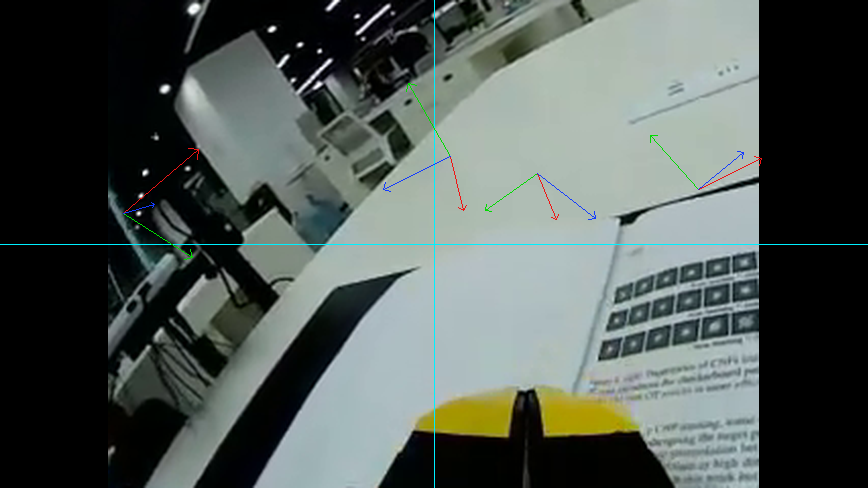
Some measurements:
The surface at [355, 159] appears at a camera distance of one hundred thirty inches.
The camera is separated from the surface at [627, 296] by six inches.
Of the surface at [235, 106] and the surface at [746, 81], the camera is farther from the surface at [235, 106].
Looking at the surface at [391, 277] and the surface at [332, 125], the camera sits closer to the surface at [391, 277].
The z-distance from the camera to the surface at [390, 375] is eight inches.
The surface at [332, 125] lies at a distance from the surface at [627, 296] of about one hundred thirty-two inches.
